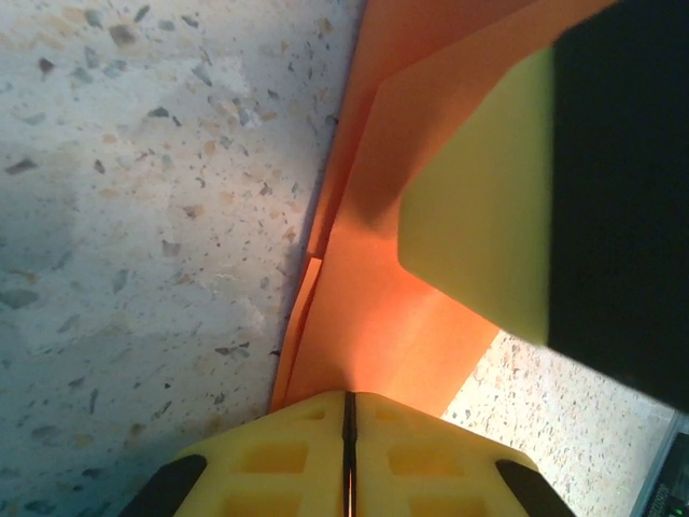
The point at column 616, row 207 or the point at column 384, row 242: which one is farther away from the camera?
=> point at column 384, row 242
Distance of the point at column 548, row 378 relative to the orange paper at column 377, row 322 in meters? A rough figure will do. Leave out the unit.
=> 0.12
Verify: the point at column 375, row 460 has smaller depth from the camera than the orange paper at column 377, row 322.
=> yes
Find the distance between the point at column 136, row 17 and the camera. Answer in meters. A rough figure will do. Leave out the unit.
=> 0.06
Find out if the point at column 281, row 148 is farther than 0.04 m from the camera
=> yes
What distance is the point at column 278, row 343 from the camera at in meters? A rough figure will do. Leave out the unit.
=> 0.08
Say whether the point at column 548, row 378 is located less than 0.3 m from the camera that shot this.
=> yes
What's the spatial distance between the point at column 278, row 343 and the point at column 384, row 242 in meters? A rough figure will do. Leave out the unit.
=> 0.03
